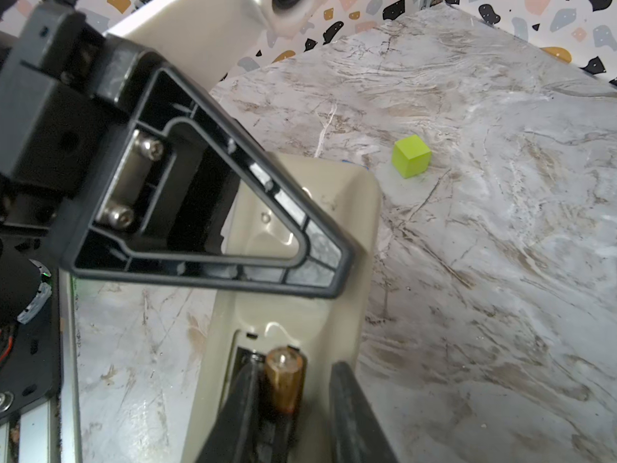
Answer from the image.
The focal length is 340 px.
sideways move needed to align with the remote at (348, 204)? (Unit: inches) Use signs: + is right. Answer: 0.7
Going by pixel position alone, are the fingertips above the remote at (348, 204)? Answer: no
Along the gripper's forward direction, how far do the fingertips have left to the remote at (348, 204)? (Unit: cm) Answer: 2.9
